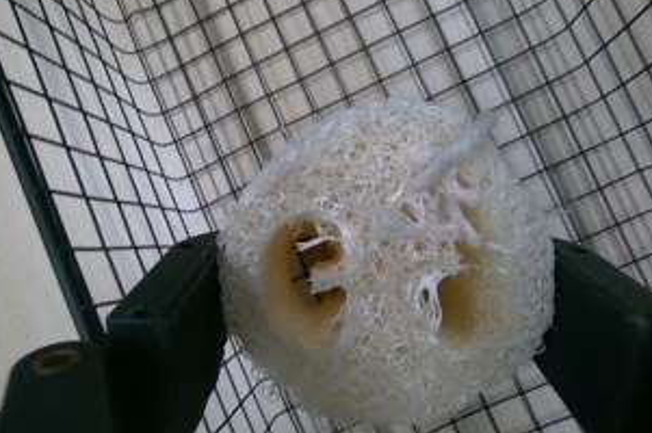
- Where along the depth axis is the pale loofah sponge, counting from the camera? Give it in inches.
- 2.9 inches
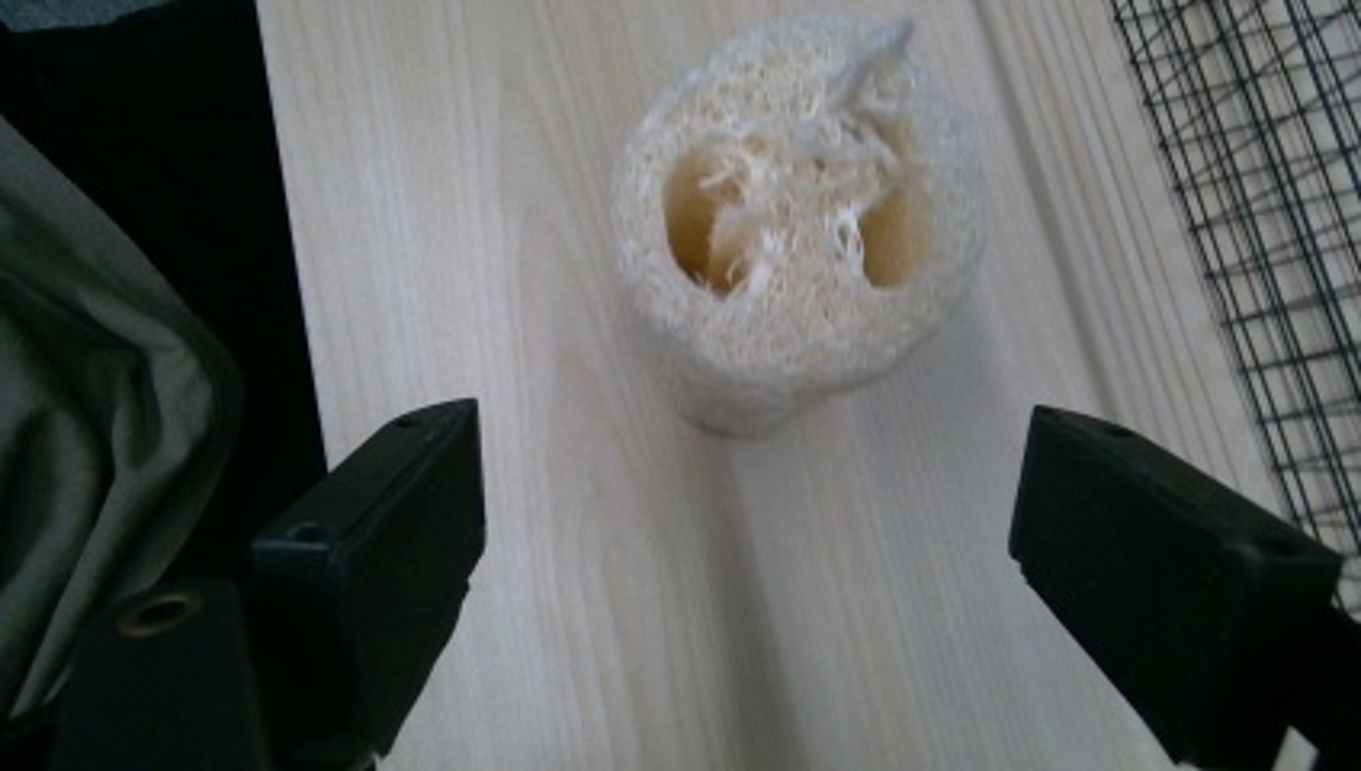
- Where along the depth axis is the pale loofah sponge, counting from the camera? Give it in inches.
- 4.4 inches
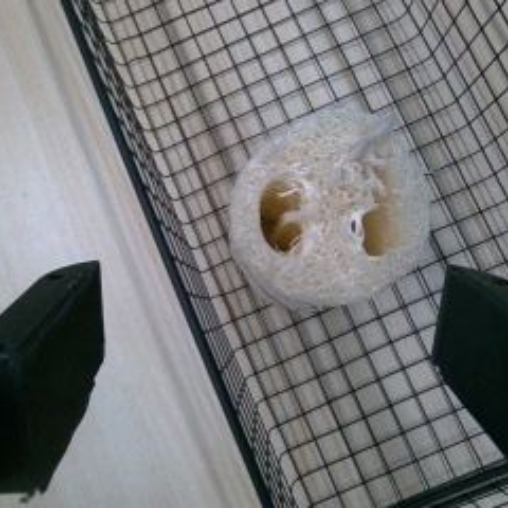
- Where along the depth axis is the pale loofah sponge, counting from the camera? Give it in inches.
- 5.7 inches
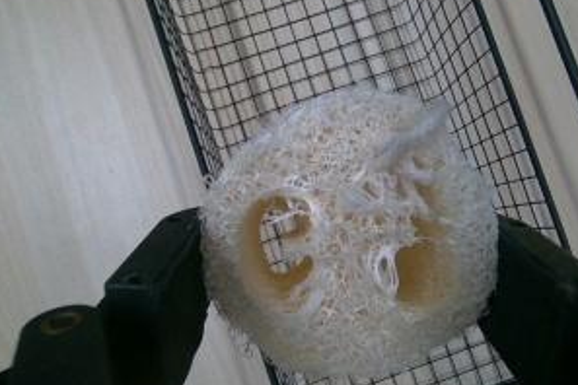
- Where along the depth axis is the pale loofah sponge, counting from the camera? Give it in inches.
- 2.8 inches
